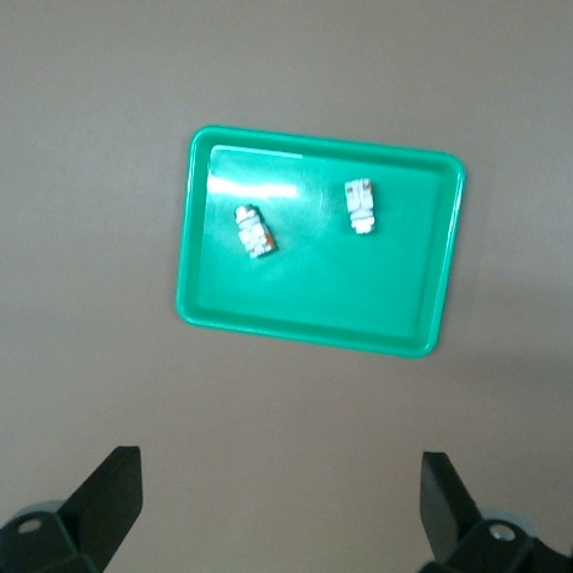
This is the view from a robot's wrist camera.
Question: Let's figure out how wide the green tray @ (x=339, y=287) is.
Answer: Probably around 33.4 centimetres.

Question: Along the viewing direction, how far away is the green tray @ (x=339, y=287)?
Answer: Depth: 61.9 centimetres.

